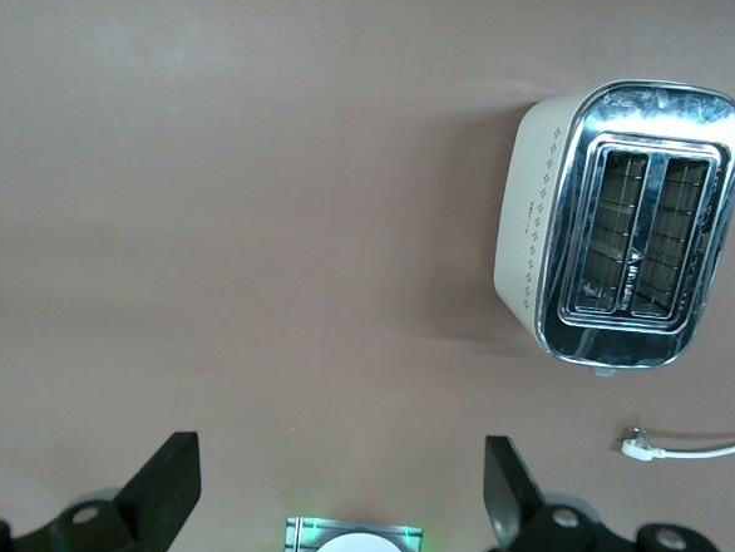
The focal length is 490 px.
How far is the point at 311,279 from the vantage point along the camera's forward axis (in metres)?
0.602

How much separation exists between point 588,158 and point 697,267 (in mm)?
143

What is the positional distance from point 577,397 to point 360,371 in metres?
0.294

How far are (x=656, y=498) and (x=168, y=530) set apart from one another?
2.526 feet

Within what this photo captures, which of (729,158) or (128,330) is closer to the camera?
(729,158)

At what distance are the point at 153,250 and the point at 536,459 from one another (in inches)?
22.69

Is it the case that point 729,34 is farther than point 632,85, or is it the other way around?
point 729,34

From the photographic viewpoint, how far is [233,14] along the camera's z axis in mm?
526

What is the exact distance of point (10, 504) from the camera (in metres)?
0.687

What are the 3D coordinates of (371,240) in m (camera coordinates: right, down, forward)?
(0.006, -0.043, 0.590)

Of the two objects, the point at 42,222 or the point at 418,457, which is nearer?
the point at 42,222

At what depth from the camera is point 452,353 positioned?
2.061 feet

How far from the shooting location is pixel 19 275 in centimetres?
60.1

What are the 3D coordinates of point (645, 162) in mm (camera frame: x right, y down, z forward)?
(232, -95, 396)

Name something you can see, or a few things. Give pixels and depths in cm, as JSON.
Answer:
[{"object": "unplugged plug", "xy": [639, 443], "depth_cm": 64.8}]

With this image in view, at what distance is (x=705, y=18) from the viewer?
526 mm

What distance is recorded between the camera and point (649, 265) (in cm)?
46.4

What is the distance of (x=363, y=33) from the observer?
531 millimetres
